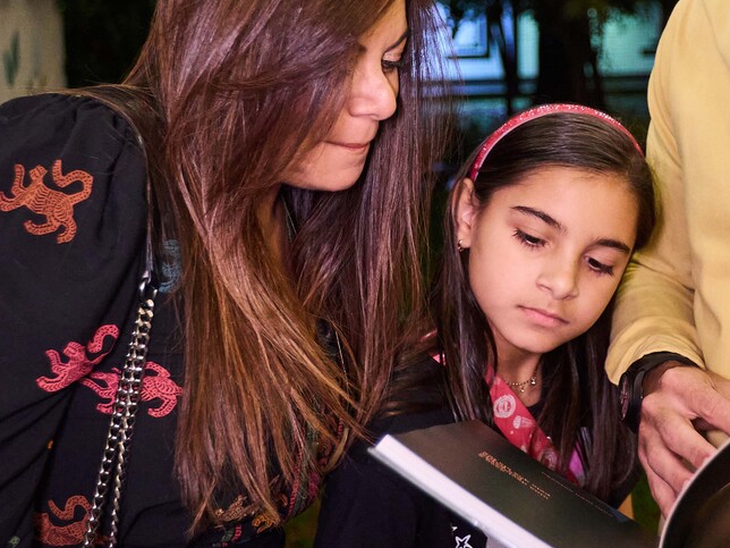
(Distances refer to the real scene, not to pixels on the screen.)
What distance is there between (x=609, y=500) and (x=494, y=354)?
0.30 metres

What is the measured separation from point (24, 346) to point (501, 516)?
0.53 metres

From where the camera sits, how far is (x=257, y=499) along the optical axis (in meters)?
1.57

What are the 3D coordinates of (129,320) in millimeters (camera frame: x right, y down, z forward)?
(-267, 51, 1446)

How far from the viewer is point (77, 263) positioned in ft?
4.40

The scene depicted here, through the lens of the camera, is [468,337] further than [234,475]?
Yes

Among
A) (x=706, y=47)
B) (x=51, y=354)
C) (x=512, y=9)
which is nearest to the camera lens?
(x=51, y=354)

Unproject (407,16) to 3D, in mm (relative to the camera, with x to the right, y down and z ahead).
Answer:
(58, -356, 1651)

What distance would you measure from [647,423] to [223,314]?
554mm

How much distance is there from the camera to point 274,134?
150 cm

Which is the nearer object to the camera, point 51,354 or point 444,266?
point 51,354

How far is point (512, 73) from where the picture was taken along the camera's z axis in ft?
37.1

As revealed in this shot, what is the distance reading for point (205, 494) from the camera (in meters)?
1.52

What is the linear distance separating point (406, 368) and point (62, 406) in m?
0.62

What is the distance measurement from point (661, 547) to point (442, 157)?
892 mm

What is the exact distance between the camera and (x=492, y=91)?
55.9 ft

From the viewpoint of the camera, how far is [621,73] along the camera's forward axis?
19.3 m

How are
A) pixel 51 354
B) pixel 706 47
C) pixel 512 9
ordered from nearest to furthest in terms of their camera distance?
pixel 51 354
pixel 706 47
pixel 512 9

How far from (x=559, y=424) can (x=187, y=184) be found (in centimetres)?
81

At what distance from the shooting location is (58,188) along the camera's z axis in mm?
1338

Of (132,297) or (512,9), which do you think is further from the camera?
(512,9)

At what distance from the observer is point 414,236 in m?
1.83

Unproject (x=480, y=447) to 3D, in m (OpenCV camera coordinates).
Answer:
(0.14, 0.20, 1.43)
